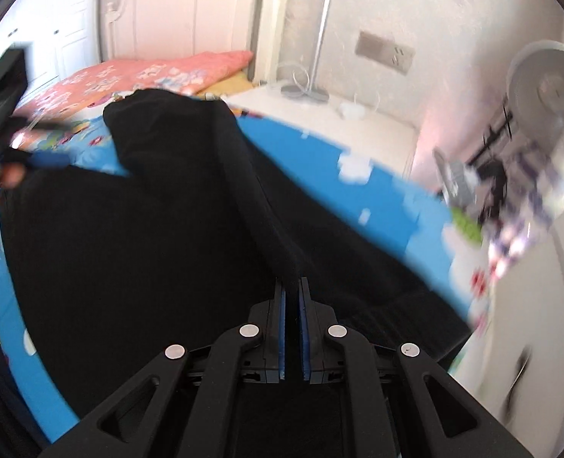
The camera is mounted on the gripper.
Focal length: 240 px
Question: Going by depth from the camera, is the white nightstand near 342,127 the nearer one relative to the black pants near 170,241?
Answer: no

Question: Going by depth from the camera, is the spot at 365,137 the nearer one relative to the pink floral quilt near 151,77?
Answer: yes

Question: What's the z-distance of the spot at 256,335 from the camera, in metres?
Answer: 0.073 metres.

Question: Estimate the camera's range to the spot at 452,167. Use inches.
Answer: Somewhere near 15.5 inches.

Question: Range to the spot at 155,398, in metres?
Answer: Roughly 0.044 metres.

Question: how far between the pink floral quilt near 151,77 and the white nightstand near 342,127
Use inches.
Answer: ~27.0 inches

